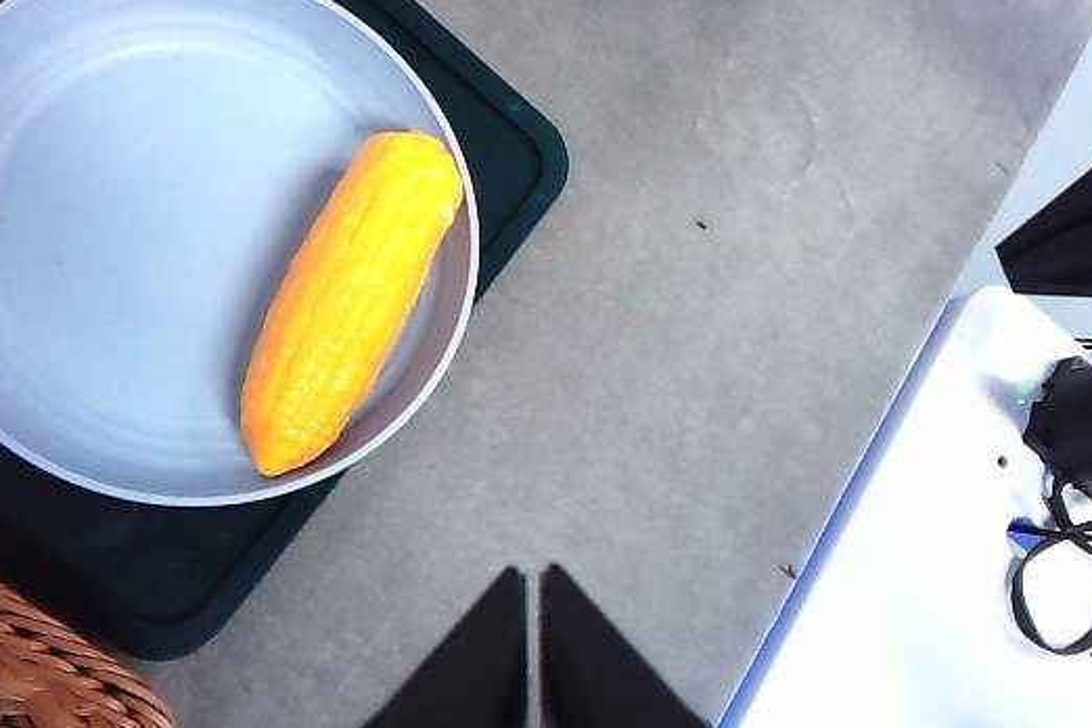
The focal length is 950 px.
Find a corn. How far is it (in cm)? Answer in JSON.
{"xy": [352, 300], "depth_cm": 34.0}
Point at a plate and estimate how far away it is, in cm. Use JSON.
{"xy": [80, 195], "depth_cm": 36.1}
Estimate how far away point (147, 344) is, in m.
0.358
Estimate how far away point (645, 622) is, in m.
0.408
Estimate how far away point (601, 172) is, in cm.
43.7
